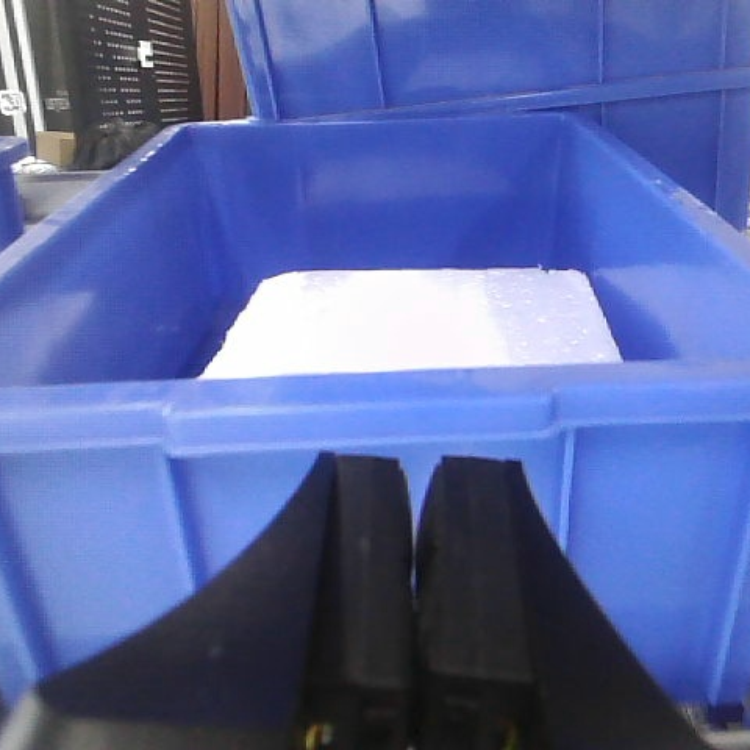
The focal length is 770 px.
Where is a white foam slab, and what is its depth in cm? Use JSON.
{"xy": [413, 321], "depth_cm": 49.9}
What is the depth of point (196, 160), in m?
0.67
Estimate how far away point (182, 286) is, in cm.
58.9
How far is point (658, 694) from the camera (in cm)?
7.2
